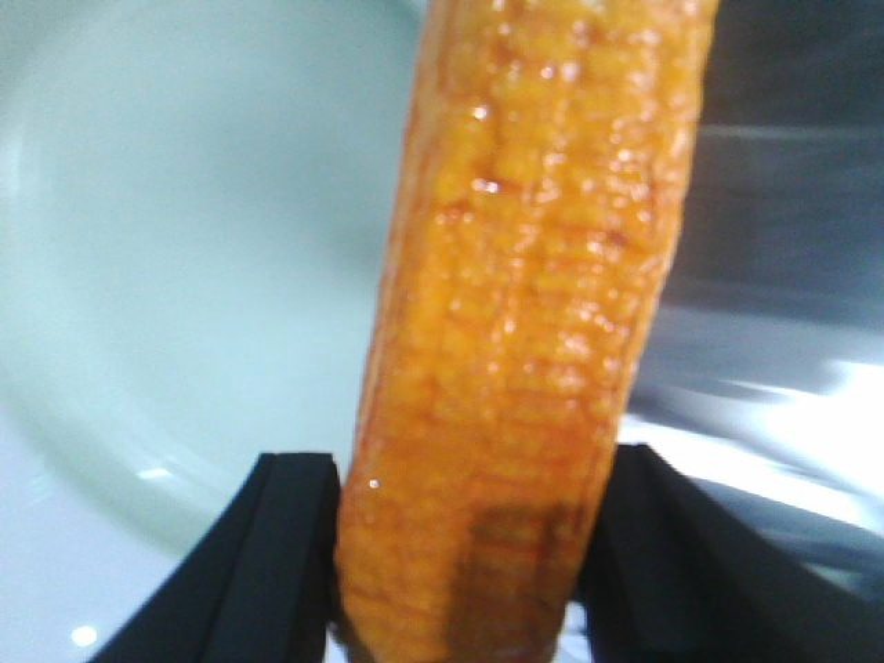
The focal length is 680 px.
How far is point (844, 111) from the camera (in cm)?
13.1
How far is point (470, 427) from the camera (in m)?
0.087
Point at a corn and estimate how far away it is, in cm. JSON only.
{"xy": [557, 107], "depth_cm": 8.1}
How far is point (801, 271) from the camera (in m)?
0.140
